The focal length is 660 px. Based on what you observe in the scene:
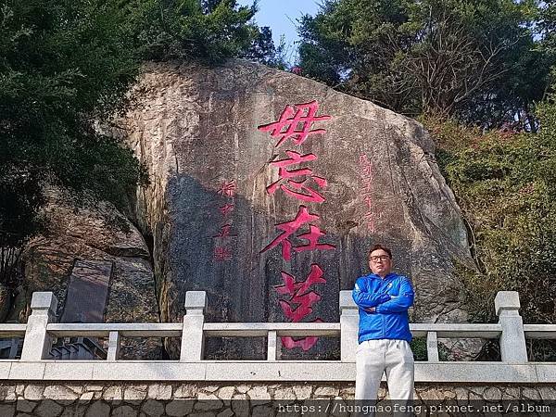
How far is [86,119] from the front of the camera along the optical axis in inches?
313

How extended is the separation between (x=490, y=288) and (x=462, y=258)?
91 cm

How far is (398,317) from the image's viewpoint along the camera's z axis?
3.94m

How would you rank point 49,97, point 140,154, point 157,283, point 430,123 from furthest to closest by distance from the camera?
point 430,123 → point 140,154 → point 157,283 → point 49,97

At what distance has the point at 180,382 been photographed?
16.1ft

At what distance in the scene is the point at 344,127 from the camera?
9.45 m

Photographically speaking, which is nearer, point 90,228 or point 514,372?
point 514,372

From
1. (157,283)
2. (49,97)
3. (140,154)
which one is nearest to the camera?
(49,97)

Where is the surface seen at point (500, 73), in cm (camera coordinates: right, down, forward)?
(477, -288, 1405)

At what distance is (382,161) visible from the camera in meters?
9.09

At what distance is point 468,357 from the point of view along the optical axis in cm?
717

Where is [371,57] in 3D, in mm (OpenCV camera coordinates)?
(2059, -3330, 14531)

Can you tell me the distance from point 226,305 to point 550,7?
8.78 metres

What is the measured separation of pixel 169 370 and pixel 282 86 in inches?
241

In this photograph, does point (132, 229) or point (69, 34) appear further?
point (132, 229)

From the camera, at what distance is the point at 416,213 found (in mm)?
8656

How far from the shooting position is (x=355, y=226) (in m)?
8.32

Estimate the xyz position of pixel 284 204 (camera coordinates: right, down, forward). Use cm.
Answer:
(9, -5, 855)

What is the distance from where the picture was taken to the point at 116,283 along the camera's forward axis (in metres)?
9.41

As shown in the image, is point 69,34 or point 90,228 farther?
point 90,228

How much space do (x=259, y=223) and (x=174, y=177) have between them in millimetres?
1564

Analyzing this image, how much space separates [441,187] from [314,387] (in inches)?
206

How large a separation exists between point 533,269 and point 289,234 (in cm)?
287
